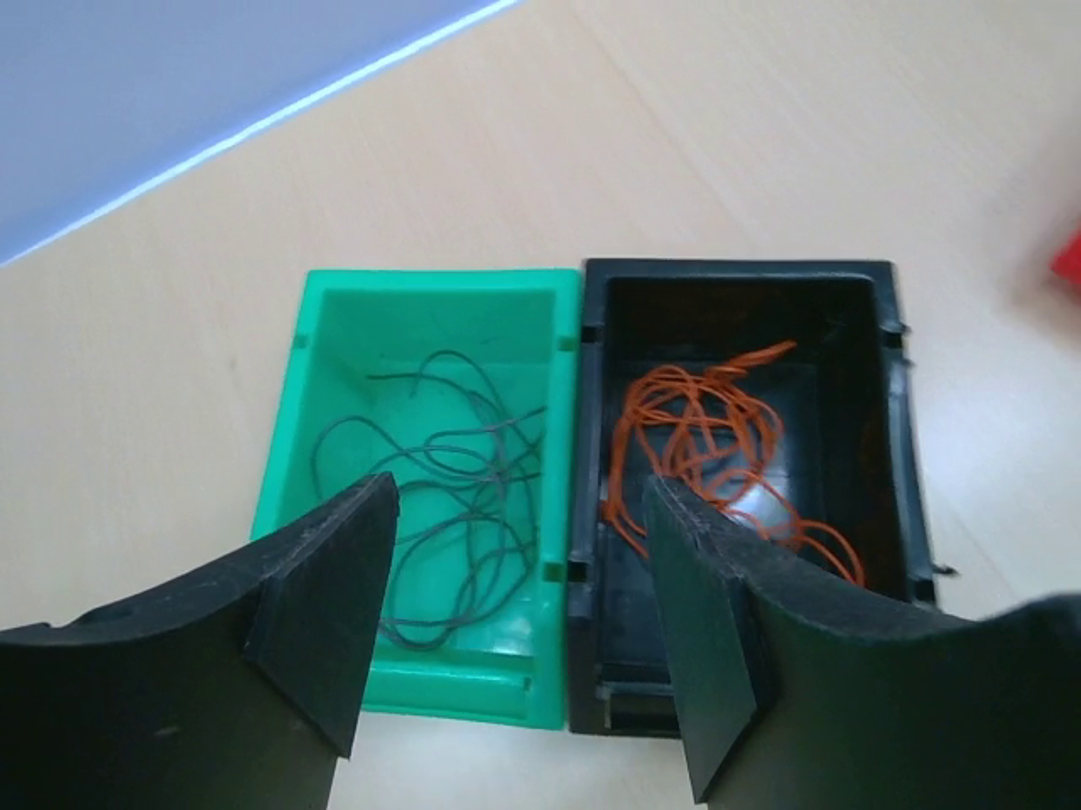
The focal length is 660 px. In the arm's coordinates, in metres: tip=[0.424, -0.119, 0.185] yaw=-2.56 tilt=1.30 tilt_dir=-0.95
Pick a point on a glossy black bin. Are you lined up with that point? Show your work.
Glossy black bin: pixel (841, 464)
Spot straight below the gripper: (571, 557)
Offset right in the picture: about 0.108 m
Offset up in the picture: about 0.045 m
Picture right, in the arm's axes = (cos(yaw), sin(yaw)) = (cos(-2.56), sin(-2.56)) = (-0.836, -0.549)
Picture up, in the arm's axes = (-sin(yaw), cos(yaw)) = (0.549, -0.836)
Move = offset right * picture right + offset up * picture up = 0.108 * (-0.836, -0.549) + 0.045 * (0.549, -0.836) = (-0.066, -0.097) m
New position = tip + move = (0.424, -0.119) + (-0.066, -0.097) = (0.358, -0.216) m
Length of the move = sqrt((-0.066)^2 + (-0.097)^2) = 0.117 m
Lined up (within 0.02 m)? 0.117 >= 0.02, so no
